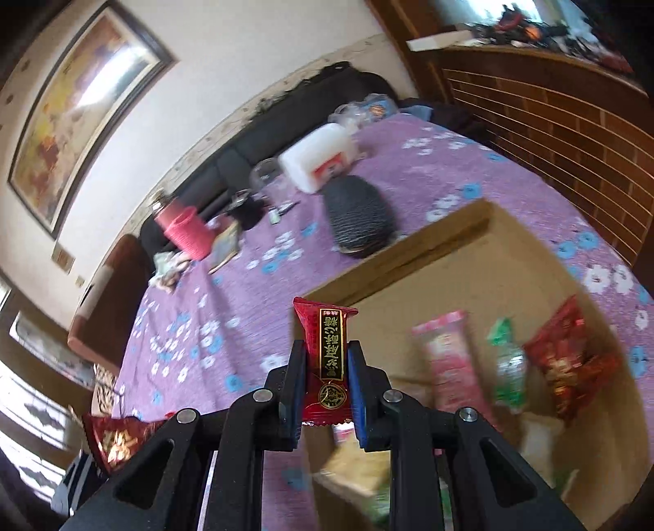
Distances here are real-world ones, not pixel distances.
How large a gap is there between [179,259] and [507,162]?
68.7cm

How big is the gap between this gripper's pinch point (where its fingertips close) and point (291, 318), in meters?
0.094

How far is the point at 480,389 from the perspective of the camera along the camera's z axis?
124mm

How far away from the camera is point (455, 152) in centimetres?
27.1

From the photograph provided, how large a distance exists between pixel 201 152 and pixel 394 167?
4.913 feet

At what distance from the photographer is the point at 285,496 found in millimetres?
147

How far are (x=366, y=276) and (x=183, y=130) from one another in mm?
1647

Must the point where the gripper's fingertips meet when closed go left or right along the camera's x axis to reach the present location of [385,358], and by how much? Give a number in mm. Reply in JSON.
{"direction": "right", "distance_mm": 48}

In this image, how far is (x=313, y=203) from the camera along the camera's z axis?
1.281 ft

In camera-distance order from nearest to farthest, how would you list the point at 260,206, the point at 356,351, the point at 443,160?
1. the point at 356,351
2. the point at 443,160
3. the point at 260,206

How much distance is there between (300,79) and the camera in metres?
1.138

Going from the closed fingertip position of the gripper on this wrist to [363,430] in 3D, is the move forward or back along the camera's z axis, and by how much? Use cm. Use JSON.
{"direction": "back", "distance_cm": 5.9}

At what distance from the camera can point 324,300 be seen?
22.6 centimetres

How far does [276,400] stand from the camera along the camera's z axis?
78 millimetres

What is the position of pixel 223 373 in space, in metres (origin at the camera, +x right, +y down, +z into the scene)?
(-0.119, 0.109, 0.270)

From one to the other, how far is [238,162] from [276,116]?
33.3 centimetres

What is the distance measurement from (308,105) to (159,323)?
1248mm

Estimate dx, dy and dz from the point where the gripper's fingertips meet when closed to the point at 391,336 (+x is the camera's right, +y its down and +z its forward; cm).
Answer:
(5.5, 0.8, 6.7)

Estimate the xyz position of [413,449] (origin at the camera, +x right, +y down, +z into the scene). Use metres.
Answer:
(0.025, 0.046, 0.054)

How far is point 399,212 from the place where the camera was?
272 mm

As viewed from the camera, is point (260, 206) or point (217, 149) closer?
point (260, 206)

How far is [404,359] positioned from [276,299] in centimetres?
17.4

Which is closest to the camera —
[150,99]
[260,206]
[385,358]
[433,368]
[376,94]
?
[433,368]

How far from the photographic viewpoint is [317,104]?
110.0 cm

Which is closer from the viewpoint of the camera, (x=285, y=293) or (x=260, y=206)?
(x=285, y=293)

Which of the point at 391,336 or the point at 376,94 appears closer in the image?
the point at 391,336

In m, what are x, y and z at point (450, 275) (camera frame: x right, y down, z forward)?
(0.110, -0.006, 0.197)
